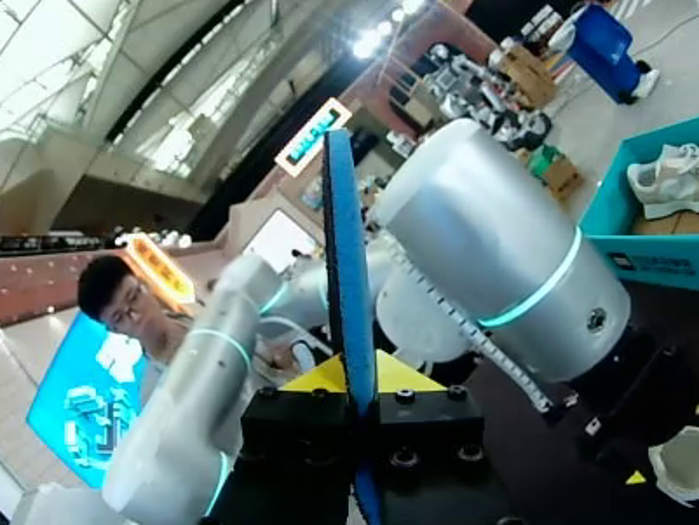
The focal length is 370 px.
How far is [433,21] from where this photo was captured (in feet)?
18.24

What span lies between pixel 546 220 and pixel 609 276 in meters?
0.07

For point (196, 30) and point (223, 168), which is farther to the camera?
point (223, 168)

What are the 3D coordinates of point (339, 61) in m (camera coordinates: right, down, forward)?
(-0.241, -4.008, 6.598)

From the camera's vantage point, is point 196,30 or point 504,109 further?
point 196,30

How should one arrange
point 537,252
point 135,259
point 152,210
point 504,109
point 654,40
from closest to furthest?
point 537,252 → point 654,40 → point 504,109 → point 135,259 → point 152,210

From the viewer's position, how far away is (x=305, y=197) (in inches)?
287.27

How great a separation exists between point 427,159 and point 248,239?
25.166ft

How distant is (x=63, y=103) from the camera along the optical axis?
11.948ft

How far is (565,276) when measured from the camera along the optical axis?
0.649 ft

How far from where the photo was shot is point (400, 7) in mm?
5581

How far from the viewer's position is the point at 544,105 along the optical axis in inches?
173.24

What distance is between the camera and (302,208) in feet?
23.98

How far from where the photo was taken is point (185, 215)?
25.324ft

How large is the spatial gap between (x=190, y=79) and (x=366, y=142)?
145.36 inches

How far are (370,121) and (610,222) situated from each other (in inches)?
270.16

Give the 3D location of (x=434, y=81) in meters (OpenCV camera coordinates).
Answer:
(1.171, -2.471, 4.502)

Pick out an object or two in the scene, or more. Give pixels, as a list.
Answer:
- insole [340,245]
